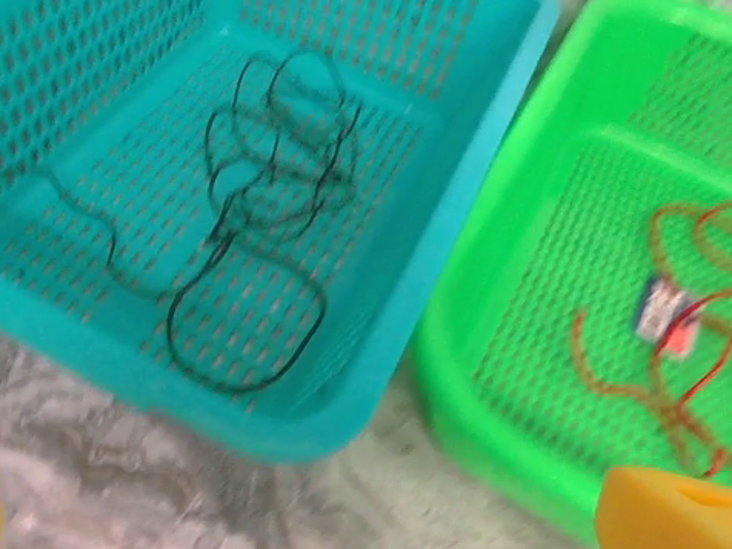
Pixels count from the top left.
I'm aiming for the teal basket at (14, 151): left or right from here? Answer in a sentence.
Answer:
The side of the gripper that the teal basket at (14, 151) is on is the left.
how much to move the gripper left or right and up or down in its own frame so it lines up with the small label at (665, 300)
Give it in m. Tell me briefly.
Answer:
The gripper should go 0.223m to the right and 0.098m down.
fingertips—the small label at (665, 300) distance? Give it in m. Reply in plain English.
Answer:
Straight-line range from the fingertips to the small label at (665, 300): 0.350m.
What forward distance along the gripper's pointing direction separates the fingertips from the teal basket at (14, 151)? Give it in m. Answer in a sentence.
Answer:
The remaining forward travel before the fingers are even with the teal basket at (14, 151) is 0.265m.
